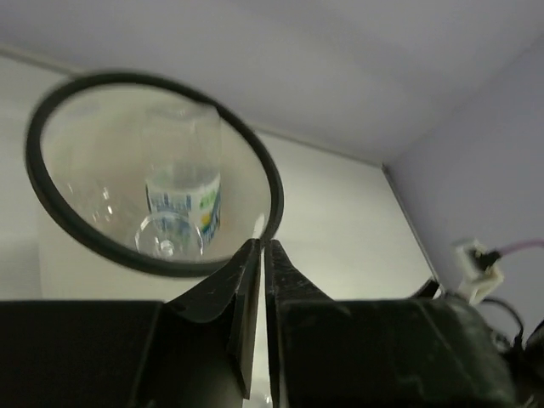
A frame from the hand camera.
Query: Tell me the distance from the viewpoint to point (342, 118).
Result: 33.7 in or so.
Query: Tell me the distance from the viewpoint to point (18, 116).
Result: 18.7 in or so.
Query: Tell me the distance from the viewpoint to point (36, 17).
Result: 20.6 in or so.
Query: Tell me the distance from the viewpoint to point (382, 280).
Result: 27.6 in or so.
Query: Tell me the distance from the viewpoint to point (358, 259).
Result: 27.4 in or so.
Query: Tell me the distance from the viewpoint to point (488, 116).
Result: 32.8 in or so.
